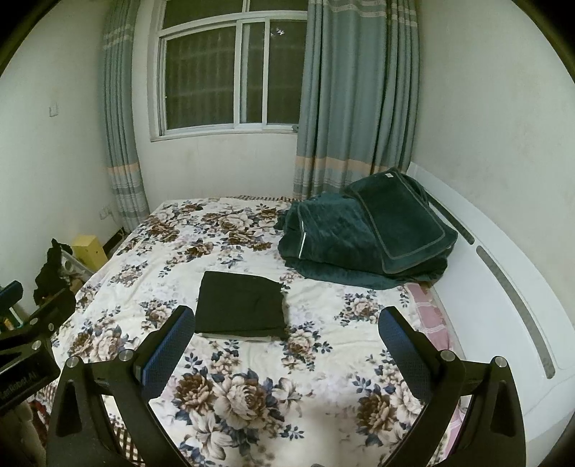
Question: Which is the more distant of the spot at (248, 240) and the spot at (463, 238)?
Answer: the spot at (248, 240)

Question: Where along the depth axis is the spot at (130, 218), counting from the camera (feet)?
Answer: 6.3 ft

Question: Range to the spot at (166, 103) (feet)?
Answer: 5.3 ft

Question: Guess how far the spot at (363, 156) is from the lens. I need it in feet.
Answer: 5.2 ft

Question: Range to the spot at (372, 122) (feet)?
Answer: 4.7 ft

